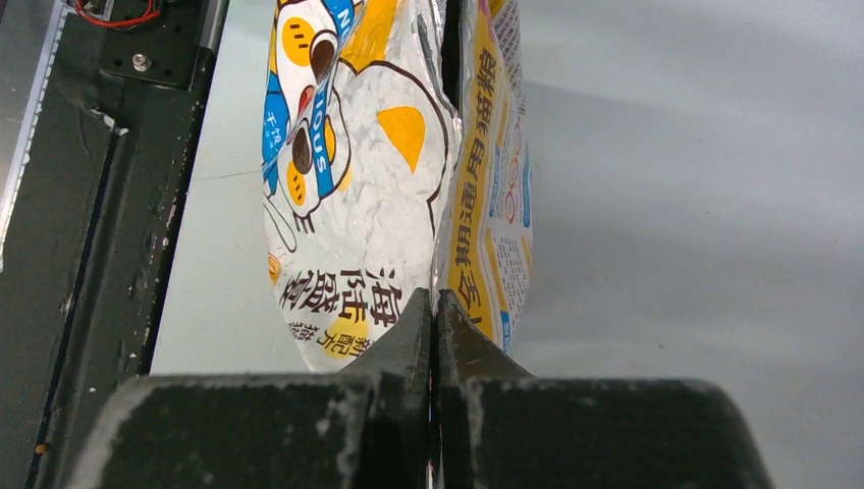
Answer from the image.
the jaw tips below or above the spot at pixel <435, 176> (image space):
Below.
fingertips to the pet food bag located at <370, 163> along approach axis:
1.7 in.
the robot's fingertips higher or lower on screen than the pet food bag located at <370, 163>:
Lower.
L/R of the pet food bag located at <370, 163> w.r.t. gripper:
Left.
